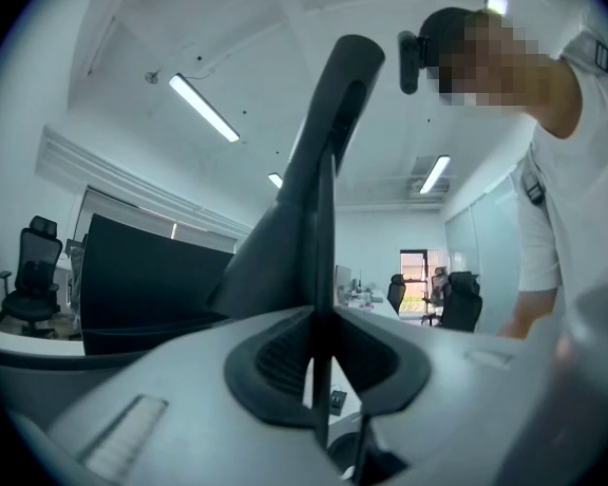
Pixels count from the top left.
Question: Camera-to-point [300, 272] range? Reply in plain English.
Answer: About 0.4ft.

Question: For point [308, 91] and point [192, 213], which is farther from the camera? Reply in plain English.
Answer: My answer is point [192, 213].

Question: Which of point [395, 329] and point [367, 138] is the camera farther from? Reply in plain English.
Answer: Point [367, 138] is further away.

